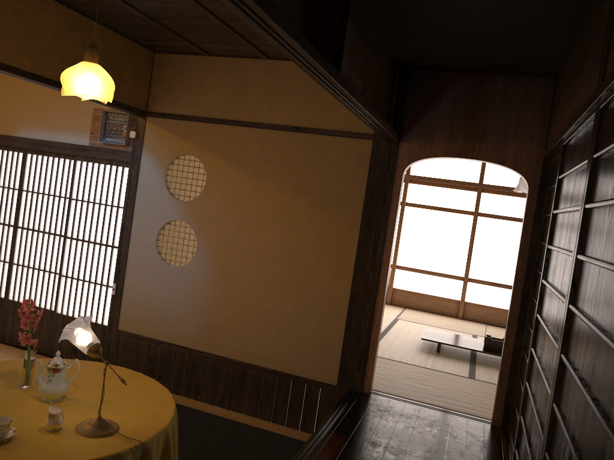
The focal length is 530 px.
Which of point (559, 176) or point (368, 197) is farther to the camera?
point (368, 197)

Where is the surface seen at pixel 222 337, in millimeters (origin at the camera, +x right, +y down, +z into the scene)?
(-739, 1071, 4630)

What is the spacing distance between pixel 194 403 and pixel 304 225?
1834 millimetres

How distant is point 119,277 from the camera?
497 centimetres

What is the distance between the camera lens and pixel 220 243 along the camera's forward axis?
4.65 meters

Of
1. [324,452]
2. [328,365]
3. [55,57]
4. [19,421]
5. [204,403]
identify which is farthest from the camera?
[204,403]

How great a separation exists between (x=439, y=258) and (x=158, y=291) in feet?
27.9

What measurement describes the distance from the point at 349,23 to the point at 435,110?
154cm

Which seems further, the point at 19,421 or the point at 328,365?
the point at 328,365

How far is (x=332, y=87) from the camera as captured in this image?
8.24ft

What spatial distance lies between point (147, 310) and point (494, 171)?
30.6 feet

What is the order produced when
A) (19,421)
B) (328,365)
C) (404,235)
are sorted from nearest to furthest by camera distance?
(19,421)
(328,365)
(404,235)

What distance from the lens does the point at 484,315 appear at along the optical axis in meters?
7.95

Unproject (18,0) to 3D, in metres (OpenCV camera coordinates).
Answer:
(-1.89, -1.41, 3.49)

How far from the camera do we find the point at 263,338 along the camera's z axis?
451 centimetres

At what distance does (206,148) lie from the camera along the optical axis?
4.71 m

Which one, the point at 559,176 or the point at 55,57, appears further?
the point at 55,57

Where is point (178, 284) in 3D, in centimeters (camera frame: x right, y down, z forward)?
(-116, 63, 478)

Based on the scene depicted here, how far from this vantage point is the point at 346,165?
14.1ft

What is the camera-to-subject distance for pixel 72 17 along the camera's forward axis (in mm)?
3933

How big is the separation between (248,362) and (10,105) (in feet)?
11.8

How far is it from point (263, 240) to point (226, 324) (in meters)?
0.81

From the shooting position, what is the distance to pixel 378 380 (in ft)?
15.1
